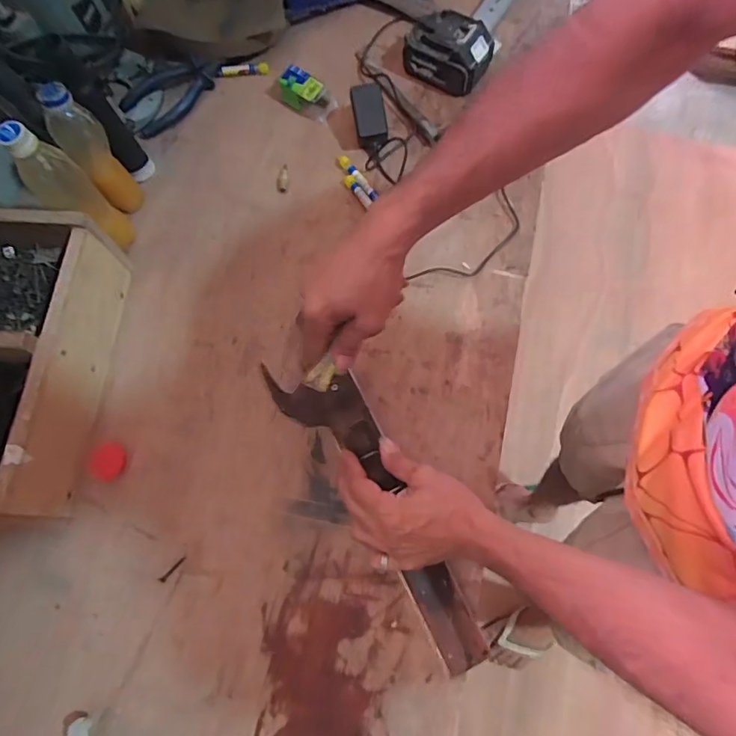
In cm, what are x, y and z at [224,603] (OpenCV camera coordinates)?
(-15.1, 24.9, 52.6)

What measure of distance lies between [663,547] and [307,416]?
355 mm

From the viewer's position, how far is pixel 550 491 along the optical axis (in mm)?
1049

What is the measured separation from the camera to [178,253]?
66.9 cm

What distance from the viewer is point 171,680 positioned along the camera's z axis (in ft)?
1.67

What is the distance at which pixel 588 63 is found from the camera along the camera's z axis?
0.32m

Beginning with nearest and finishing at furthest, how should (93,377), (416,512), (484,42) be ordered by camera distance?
(416,512) → (93,377) → (484,42)

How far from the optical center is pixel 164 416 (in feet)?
1.96

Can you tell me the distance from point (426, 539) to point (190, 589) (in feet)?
0.88

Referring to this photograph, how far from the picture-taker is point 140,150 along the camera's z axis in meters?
0.67

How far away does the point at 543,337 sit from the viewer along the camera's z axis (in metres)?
1.37

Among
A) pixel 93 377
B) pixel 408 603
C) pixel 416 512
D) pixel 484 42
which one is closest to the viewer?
pixel 416 512

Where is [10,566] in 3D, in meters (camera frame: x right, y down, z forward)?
(-0.388, 0.216, 0.543)

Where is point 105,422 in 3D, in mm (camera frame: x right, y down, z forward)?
(-313, 65, 594)

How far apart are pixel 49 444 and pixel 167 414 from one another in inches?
4.85

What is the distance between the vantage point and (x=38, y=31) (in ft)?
1.89

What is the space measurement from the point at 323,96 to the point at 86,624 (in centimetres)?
72.8

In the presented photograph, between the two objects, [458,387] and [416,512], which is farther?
[458,387]

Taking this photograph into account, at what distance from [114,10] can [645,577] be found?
862 millimetres

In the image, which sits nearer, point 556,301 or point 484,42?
point 484,42

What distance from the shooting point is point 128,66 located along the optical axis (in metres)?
0.75

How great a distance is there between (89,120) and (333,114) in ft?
1.07

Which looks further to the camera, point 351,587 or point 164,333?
point 164,333
